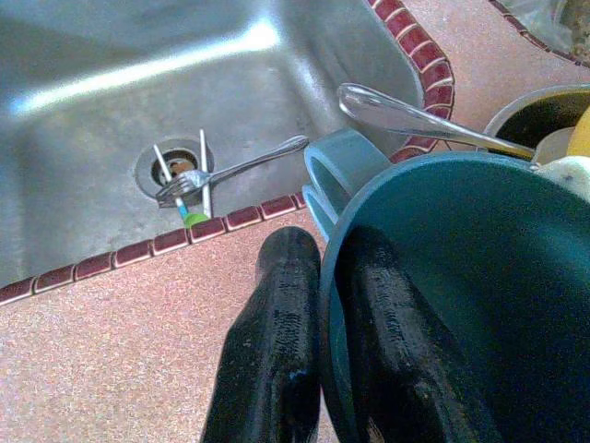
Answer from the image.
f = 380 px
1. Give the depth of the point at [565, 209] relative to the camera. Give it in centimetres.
8.0 centimeters
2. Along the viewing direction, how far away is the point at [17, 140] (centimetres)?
40.3 centimeters
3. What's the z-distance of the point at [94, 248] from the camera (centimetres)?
36.0 centimeters
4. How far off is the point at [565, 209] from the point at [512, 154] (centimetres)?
11.7 centimeters
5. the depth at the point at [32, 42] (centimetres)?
38.0 centimeters
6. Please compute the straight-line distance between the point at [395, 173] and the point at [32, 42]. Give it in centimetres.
45.4 centimeters
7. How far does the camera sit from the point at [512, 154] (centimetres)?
18.3 centimeters
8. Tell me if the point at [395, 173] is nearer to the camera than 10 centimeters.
yes
